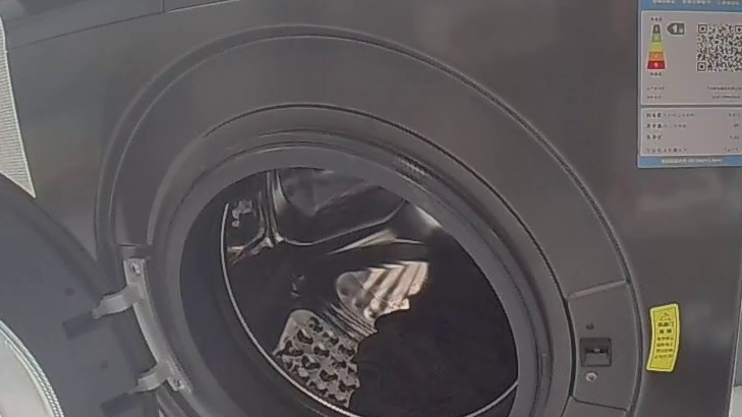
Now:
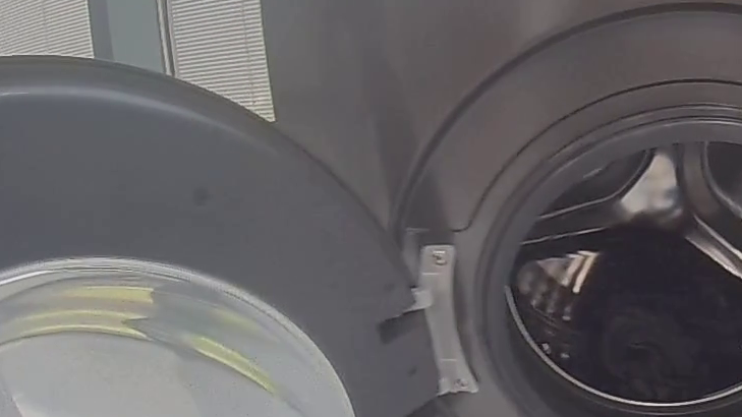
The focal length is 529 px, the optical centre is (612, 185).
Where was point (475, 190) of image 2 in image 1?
[145, 212]
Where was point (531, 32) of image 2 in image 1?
[150, 72]
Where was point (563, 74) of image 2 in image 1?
[179, 108]
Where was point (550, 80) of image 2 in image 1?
[171, 114]
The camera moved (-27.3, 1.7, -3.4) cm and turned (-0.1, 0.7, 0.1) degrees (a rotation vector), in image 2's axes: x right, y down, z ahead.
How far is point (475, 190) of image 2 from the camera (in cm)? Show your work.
Same point in image 1: (145, 212)
Lens distortion: too large to triangulate
Depth by eye ≈ 35.7 cm
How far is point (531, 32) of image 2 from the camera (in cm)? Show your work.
Same point in image 1: (150, 72)
Lens distortion: too large to triangulate
Depth by eye ≈ 31.9 cm
